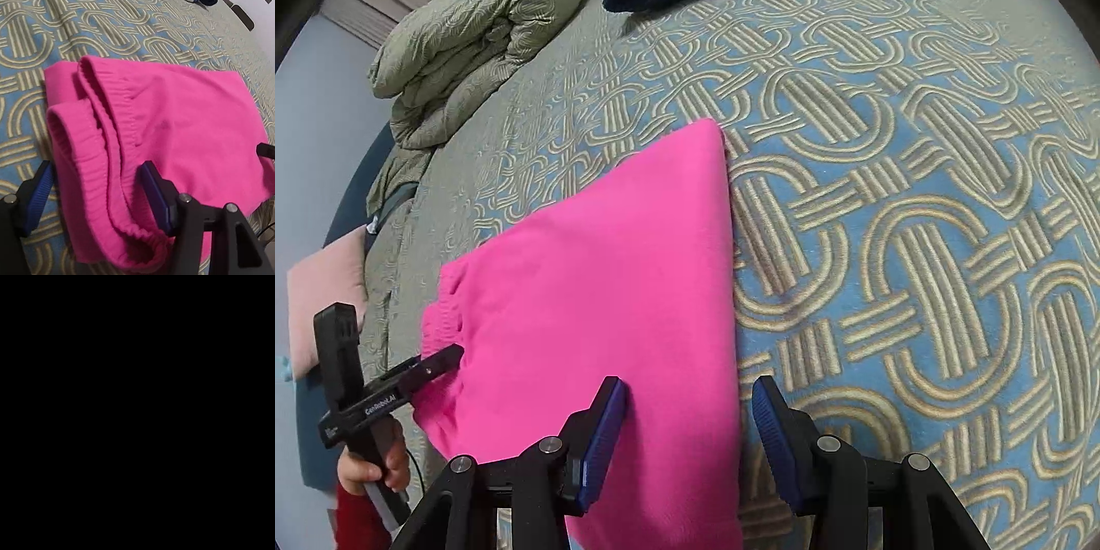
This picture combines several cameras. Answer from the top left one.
Operator: Okay, pixel 224,181 versus the pink pants located at 160,123: which one's closer to the camera?
A: the pink pants located at 160,123
B: pixel 224,181
Robot: A
Operator: Okay, pixel 226,142 versus pixel 142,240: which one's closer to the camera?
A: pixel 142,240
B: pixel 226,142
Robot: A
Operator: Okay, pixel 135,247 versus pixel 125,78: which one's closer to the camera?
A: pixel 135,247
B: pixel 125,78
Robot: A
Operator: Okay, pixel 32,104 versus pixel 29,182: which one's closer to the camera?
A: pixel 29,182
B: pixel 32,104
Robot: A
Operator: How far is the pink pants located at 160,123 located from pixel 29,182?
A: 101 mm
B: 151 mm
C: 336 mm
D: 225 mm
Robot: A
